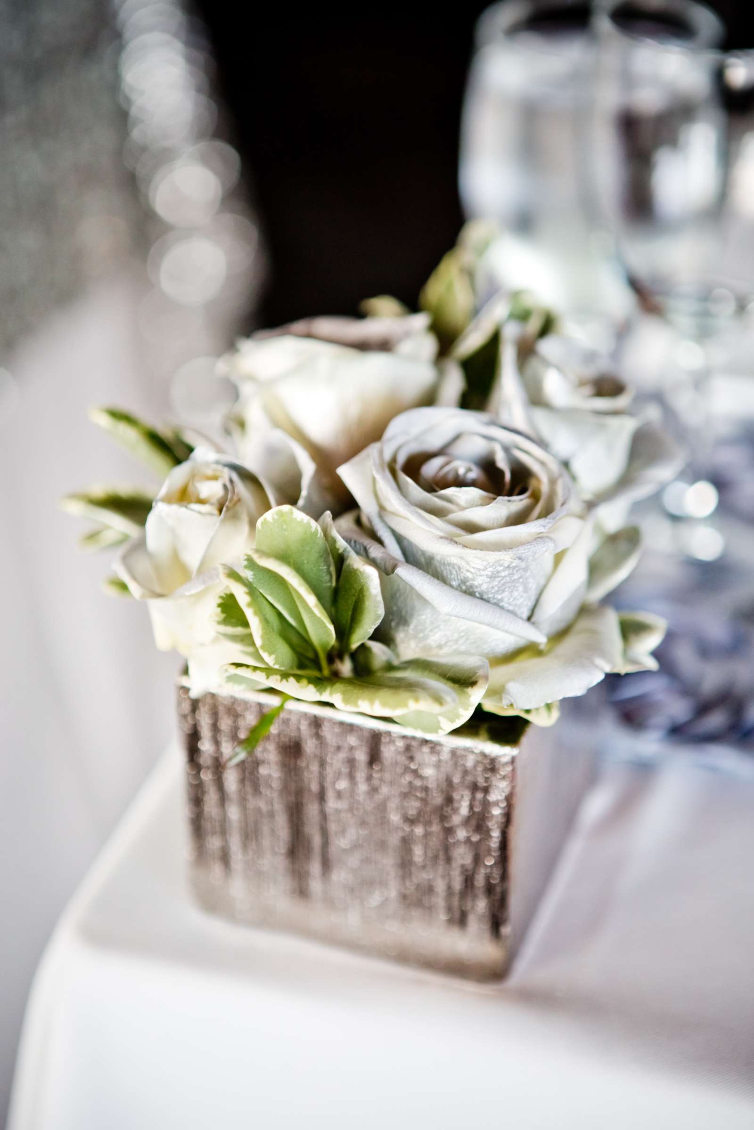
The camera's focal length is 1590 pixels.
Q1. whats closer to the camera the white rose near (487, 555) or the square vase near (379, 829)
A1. The white rose

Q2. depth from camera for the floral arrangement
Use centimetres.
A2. Around 41.2 cm

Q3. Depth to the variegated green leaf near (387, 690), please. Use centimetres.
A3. Around 40.8 cm

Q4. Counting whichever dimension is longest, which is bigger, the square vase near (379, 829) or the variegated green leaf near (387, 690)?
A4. The square vase

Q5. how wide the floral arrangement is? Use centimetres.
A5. Around 16.1 cm

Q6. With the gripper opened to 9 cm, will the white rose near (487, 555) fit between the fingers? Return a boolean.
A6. True

